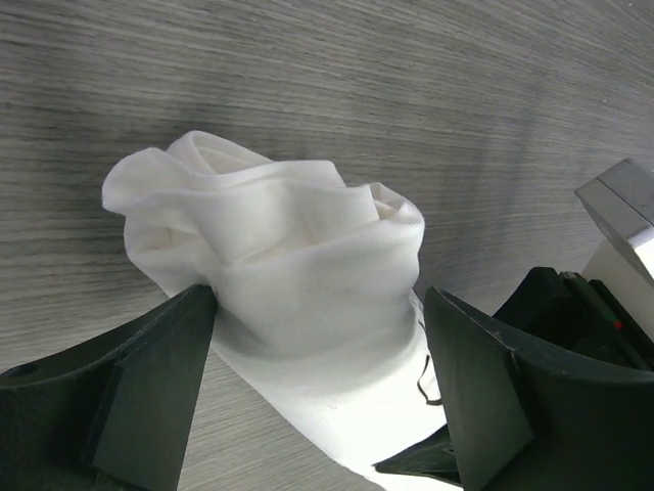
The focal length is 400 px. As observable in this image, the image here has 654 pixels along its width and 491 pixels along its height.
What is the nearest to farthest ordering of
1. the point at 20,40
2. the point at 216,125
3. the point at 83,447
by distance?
the point at 83,447 → the point at 20,40 → the point at 216,125

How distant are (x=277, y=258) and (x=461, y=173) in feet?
0.489

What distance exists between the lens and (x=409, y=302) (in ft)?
0.516

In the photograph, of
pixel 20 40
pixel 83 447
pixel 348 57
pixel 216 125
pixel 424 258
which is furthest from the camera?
pixel 424 258

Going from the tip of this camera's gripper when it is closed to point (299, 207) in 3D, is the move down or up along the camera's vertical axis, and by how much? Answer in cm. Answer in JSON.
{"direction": "up", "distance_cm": 3.2}

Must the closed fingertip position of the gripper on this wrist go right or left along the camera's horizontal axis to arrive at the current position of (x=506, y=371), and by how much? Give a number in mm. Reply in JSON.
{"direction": "right", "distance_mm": 41}

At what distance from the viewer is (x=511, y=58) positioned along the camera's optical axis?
228 mm

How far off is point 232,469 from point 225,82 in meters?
0.188

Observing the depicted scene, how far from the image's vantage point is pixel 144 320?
10.8 cm

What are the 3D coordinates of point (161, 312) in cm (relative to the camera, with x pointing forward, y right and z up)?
(11.5, -4.8, -1.9)

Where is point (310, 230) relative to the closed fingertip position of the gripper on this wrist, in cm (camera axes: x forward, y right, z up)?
(-1.4, -0.3, 2.4)

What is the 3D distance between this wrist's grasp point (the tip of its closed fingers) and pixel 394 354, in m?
0.039

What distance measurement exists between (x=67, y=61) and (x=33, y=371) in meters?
0.095

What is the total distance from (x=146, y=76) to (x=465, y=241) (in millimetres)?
203

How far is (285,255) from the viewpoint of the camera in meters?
0.132

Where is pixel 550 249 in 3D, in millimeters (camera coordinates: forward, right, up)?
(328, 183, -1)

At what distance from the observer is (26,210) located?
0.125 meters

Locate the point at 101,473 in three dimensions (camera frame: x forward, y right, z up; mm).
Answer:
(75, -43, -43)

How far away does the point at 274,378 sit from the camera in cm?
14.9

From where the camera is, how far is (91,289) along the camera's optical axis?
0.470ft

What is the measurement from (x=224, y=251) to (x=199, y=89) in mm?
61

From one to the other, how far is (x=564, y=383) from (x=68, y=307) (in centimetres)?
15.1

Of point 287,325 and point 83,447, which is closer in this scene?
point 83,447

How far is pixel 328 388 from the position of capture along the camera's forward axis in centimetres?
15.3

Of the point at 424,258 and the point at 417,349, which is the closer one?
the point at 417,349

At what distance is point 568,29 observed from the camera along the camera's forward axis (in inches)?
9.83

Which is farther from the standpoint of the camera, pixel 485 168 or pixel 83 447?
pixel 485 168
